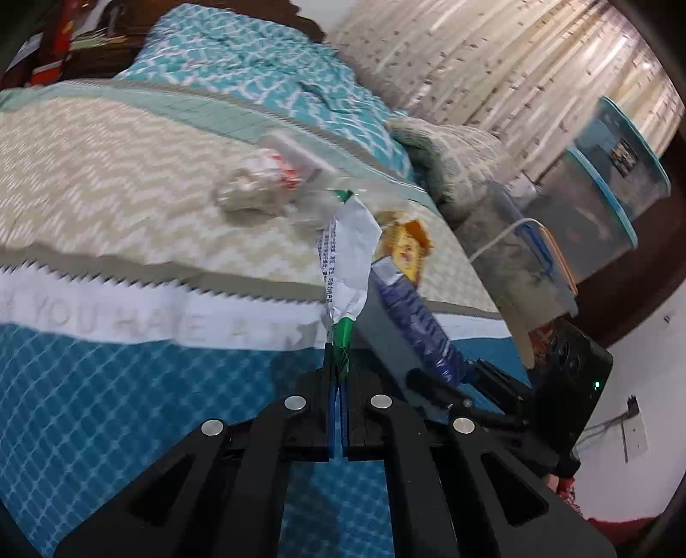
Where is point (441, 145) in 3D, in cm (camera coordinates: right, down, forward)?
(31.6, -43.2, 66.7)

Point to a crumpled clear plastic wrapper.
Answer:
(262, 184)

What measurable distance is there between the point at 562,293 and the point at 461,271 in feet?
1.225

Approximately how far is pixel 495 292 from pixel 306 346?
69.7 cm

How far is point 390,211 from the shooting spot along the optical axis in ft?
1.111

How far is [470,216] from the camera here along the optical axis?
0.713 metres

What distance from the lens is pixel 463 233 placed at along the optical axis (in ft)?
2.415

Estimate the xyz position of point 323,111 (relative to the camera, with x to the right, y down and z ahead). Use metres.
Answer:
(-0.043, -0.590, 0.734)

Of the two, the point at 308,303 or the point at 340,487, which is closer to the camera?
the point at 340,487

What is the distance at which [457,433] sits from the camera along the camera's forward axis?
6.1 cm

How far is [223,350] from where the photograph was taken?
0.149m

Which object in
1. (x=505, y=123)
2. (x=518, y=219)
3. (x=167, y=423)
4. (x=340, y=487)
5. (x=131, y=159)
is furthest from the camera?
(x=505, y=123)

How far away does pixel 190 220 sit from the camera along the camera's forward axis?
188mm

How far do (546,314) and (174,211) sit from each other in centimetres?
85.2

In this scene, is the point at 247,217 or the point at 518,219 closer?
the point at 247,217

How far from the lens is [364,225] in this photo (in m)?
0.125

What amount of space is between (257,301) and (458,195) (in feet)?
2.359

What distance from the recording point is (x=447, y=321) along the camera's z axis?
334mm
